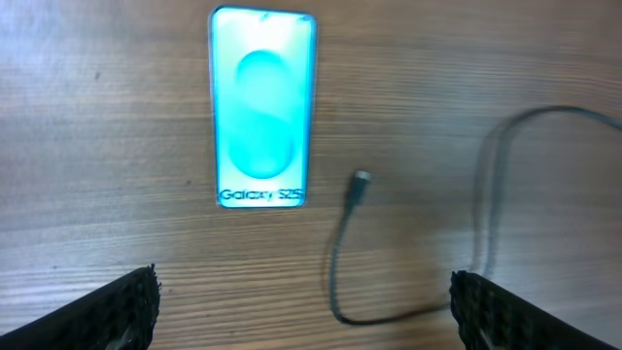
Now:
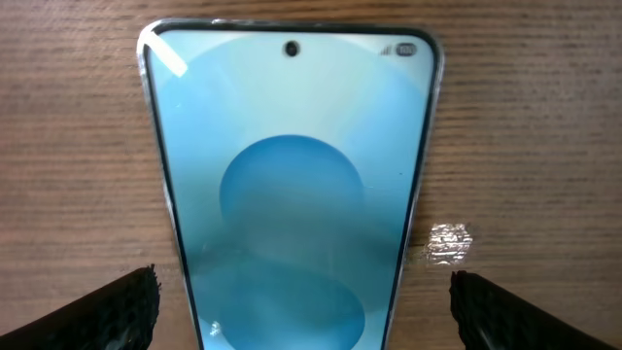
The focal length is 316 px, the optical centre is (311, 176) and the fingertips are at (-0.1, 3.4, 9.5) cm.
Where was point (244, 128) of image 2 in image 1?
[247, 46]
